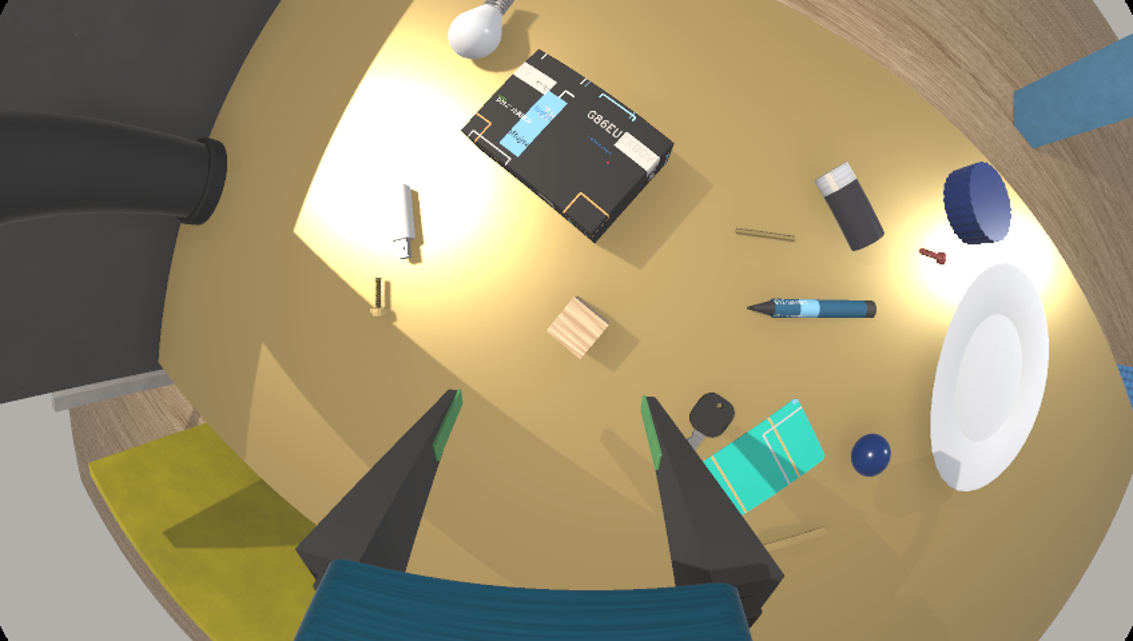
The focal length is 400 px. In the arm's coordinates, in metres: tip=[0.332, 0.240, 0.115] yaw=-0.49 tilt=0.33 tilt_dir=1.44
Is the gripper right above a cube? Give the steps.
Cube: pixel (577, 326)
Where the gripper would land: (571, 366)
Gap right in the picture ≈ 0.006 m
Gap up in the picture ≈ 0.028 m
Picture right, in the arm's axes = (cos(yaw), sin(yaw)) = (cos(-0.49), sin(-0.49)) = (0.882, -0.471)
Picture up, in the arm's axes = (-sin(yaw), cos(yaw)) = (0.471, 0.882)
Move = gap right × picture right + gap up × picture up = 0.006 × (0.882, -0.471) + 0.028 × (0.471, 0.882) = (0.018, 0.022) m
Target = tip + move = (0.332, 0.240) + (0.018, 0.022) = (0.350, 0.262) m
Length of the move = √(0.018² + 0.022²) = 0.028 m
Lined up (within 0.02 m)? 0.028 ≥ 0.02, so no
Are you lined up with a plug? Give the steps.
Plug: pixel (401, 219)
Where the gripper would land: (571, 366)
Gap right in the picture ≈ -0.111 m
Gap up in the picture ≈ 0.088 m
Picture right, in the arm's axes = (cos(yaw), sin(yaw)) = (cos(-0.49), sin(-0.49)) = (0.882, -0.471)
Picture up, in the arm's axes = (-sin(yaw), cos(yaw)) = (0.471, 0.882)
Move = gap right × picture right + gap up × picture up = -0.111 × (0.882, -0.471) + 0.088 × (0.471, 0.882) = (-0.056, 0.130) m
Target = tip + move = (0.332, 0.240) + (-0.056, 0.130) = (0.276, 0.370) m
Length of the move = √((-0.056)² + 0.130²) = 0.142 m
Lined up (within 0.02 m)? 0.142 ≥ 0.02, so no
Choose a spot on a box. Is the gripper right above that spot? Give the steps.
Box: pixel (569, 143)
Where the gripper would land: (571, 366)
Gap right in the picture ≈ -0.001 m
Gap up in the picture ≈ 0.124 m
Picture right, in the arm's axes = (cos(yaw), sin(yaw)) = (cos(-0.49), sin(-0.49)) = (0.882, -0.471)
Picture up, in the arm's axes = (-sin(yaw), cos(yaw)) = (0.471, 0.882)
Move = gap right × picture right + gap up × picture up = -0.001 × (0.882, -0.471) + 0.124 × (0.471, 0.882) = (0.058, 0.110) m
Target = tip + move = (0.332, 0.240) + (0.058, 0.110) = (0.390, 0.350) m
Length of the move = √(0.058² + 0.110²) = 0.124 m
Lined up (within 0.02 m)? 0.124 ≥ 0.02, so no
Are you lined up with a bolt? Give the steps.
Bolt: pixel (378, 301)
Where the gripper would land: (571, 366)
Gap right in the picture ≈ -0.128 m
Gap up in the picture ≈ 0.036 m
Picture right, in the arm's axes = (cos(yaw), sin(yaw)) = (cos(-0.49), sin(-0.49)) = (0.882, -0.471)
Picture up, in the arm's axes = (-sin(yaw), cos(yaw)) = (0.471, 0.882)
Move = gap right × picture right + gap up × picture up = -0.128 × (0.882, -0.471) + 0.036 × (0.471, 0.882) = (-0.096, 0.092) m
Target = tip + move = (0.332, 0.240) + (-0.096, 0.092) = (0.236, 0.332) m
Length of the move = √((-0.096)² + 0.092²) = 0.133 m
Lined up (within 0.02 m)? 0.133 ≥ 0.02, so no
